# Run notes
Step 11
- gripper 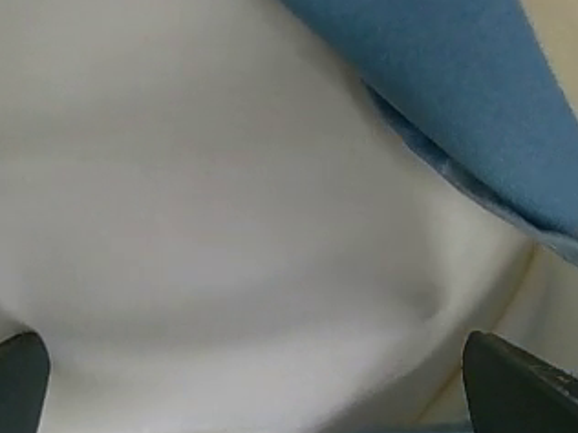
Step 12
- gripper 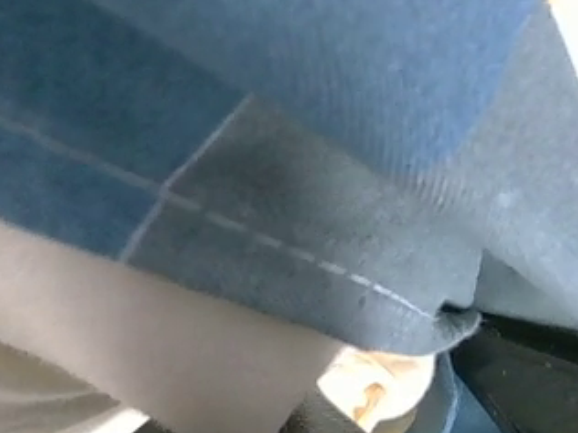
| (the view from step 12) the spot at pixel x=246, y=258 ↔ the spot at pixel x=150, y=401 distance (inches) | 0.9 |
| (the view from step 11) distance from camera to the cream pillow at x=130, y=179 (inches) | 5.3 |
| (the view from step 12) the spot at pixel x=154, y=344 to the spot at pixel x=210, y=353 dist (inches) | 0.3 |
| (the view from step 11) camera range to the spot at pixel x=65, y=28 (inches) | 4.6 |
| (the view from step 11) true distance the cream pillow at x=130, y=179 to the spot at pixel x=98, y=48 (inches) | 1.0 |
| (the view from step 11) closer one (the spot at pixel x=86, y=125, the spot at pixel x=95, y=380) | spot at pixel x=86, y=125 |
